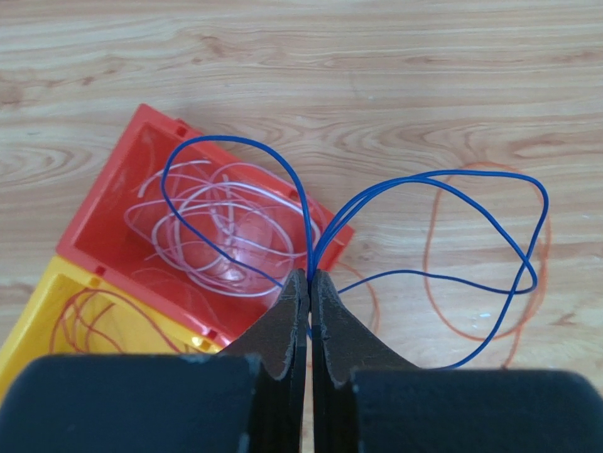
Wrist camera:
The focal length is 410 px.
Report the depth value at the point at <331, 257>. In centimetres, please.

Looks like 32.9 centimetres.

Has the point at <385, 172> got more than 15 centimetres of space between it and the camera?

Yep

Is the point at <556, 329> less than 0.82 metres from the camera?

Yep

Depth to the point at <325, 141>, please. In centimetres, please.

36.2 centimetres, roughly.

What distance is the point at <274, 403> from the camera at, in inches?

Looks like 1.8 inches.

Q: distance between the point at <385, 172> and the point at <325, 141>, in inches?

That's roughly 2.3 inches.

